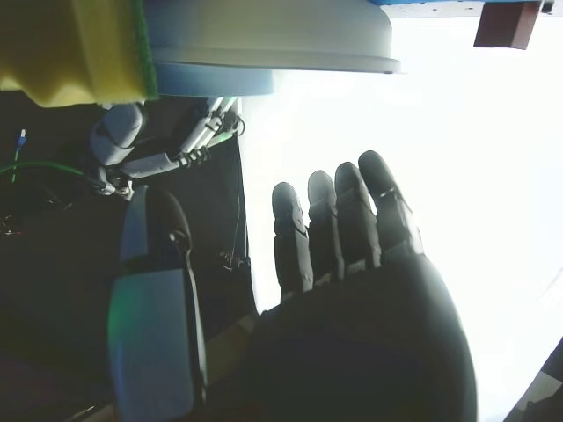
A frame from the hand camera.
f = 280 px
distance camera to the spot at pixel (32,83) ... 4.7 inches
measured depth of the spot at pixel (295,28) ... 6.7 inches
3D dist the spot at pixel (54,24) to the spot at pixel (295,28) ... 4.9 inches
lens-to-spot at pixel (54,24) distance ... 3.9 inches
